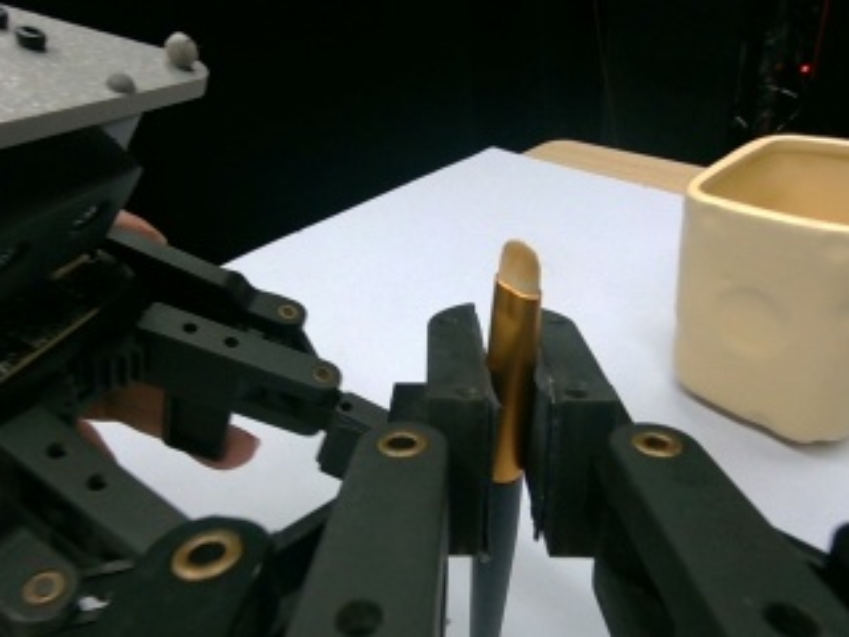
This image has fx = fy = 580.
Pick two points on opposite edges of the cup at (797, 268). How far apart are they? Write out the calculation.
Physical span ≈ 13.1 cm
Opposite edges: (741, 418), (846, 140)
Span in the image = √((846 − 741)² + (418 − 140)²) = 297 px
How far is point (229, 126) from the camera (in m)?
1.130
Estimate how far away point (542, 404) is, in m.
0.080
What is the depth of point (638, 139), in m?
1.617
